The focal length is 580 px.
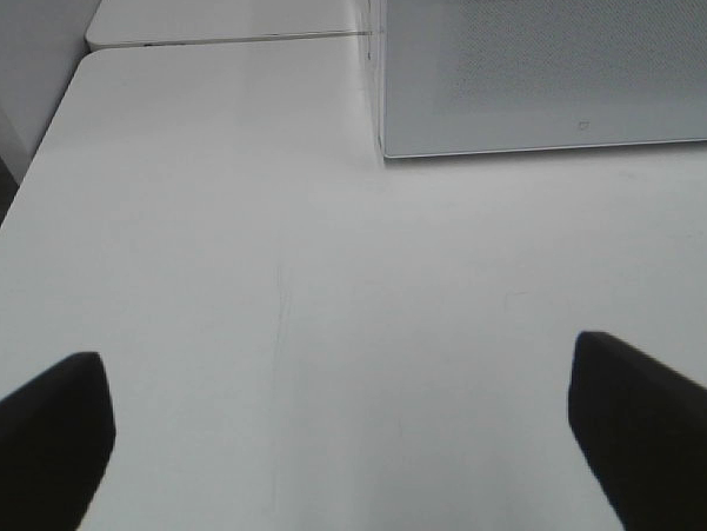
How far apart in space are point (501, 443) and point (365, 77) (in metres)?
0.417

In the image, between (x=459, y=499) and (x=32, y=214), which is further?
(x=32, y=214)

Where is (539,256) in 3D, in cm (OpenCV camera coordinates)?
(14.9, -0.8, 46.9)

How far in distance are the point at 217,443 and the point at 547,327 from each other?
24.4 cm

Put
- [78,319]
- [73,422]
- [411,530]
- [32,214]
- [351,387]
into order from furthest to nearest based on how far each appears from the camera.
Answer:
[32,214] > [78,319] > [351,387] > [411,530] > [73,422]

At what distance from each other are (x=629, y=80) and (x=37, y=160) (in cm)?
54.7

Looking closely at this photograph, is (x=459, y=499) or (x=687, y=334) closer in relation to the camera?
(x=459, y=499)

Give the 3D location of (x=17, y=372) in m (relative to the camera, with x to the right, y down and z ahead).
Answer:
(-0.242, 0.077, 0.420)

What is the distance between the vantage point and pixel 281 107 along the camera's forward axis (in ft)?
1.987

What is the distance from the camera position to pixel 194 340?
432 millimetres

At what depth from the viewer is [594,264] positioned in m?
0.462

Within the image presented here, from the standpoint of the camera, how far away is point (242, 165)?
0.552m

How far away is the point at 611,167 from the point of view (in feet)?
1.732

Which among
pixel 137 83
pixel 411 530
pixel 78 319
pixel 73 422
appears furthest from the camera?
pixel 137 83

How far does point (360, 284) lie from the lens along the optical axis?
18.07 inches

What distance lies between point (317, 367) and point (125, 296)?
16.8cm

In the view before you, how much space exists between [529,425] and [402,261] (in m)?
0.155

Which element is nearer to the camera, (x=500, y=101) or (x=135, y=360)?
(x=135, y=360)

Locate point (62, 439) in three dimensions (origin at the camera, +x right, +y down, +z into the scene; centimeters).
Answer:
(-5.0, 3.0, 10.2)

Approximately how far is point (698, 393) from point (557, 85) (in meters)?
0.436

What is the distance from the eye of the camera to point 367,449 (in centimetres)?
37.8

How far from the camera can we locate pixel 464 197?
0.513 m

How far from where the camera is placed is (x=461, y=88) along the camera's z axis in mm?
475
